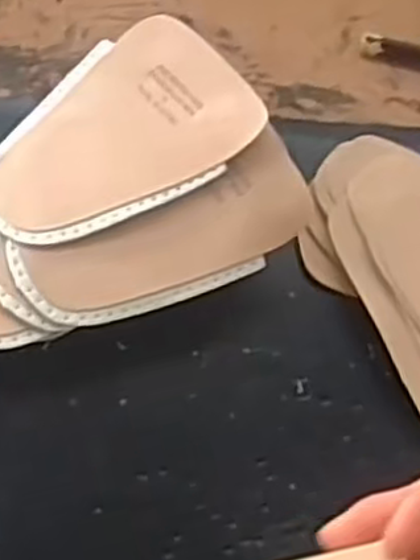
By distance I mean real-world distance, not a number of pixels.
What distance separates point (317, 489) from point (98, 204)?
0.154m

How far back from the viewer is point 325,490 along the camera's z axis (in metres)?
0.406

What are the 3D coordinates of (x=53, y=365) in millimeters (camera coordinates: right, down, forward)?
(-70, 38, 401)

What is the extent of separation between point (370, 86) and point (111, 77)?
0.163m

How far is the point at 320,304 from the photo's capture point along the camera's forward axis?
17.09 inches

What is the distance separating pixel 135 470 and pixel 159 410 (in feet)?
0.092

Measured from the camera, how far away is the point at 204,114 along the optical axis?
0.409 meters

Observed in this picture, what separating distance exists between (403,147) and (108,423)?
20.0 centimetres

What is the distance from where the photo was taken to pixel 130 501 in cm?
38.9

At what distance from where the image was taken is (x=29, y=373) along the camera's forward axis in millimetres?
397

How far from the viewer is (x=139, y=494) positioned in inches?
15.39

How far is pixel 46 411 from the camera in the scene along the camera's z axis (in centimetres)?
39.5

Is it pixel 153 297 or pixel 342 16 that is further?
pixel 342 16

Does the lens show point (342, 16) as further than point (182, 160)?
Yes

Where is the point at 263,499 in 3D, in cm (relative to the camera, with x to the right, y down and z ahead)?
(2.2, 9.3, 40.1)

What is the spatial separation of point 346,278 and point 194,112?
4.09 inches

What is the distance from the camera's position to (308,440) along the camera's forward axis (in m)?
0.412

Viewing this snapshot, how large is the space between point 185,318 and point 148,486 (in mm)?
76

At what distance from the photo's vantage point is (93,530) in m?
0.383

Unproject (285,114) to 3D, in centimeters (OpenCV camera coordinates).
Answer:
(4.1, -9.1, 49.7)
